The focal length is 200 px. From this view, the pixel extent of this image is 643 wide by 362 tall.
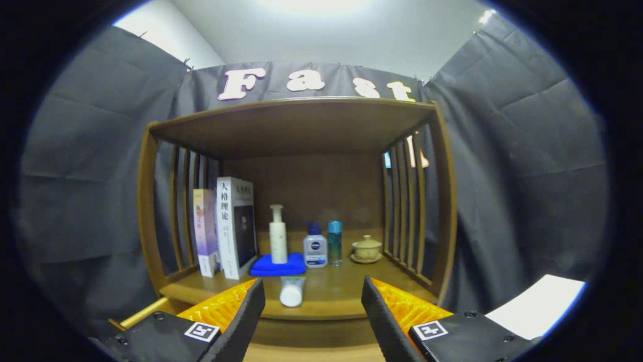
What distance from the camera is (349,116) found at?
0.37 m

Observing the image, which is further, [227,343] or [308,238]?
[308,238]

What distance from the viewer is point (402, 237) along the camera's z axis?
0.46 meters

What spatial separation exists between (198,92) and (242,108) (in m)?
0.88

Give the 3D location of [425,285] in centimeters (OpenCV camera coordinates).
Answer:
(20.1, 22.1, 29.9)

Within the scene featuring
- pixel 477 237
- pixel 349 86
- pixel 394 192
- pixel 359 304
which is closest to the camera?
pixel 359 304

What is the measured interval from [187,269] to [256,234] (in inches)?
9.92

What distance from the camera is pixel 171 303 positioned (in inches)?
9.21

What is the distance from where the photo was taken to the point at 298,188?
60.1cm

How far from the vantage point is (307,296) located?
0.31 m

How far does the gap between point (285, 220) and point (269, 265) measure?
179 millimetres

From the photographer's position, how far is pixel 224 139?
17.33 inches

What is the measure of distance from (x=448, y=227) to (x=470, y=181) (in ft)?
2.47

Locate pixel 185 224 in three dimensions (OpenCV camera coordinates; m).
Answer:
(-0.329, 0.112, 0.400)

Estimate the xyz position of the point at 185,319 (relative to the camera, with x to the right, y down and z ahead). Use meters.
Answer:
(-0.064, 0.071, 0.055)

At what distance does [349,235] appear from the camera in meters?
0.58

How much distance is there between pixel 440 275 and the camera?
0.26 m

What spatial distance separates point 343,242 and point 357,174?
0.794ft

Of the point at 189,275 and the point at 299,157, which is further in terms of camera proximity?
the point at 299,157

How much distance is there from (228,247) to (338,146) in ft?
1.33

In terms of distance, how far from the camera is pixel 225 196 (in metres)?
0.40

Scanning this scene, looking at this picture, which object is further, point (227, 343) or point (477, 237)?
point (477, 237)

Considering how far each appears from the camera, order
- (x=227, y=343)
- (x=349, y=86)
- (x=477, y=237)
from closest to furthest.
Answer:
(x=227, y=343), (x=477, y=237), (x=349, y=86)
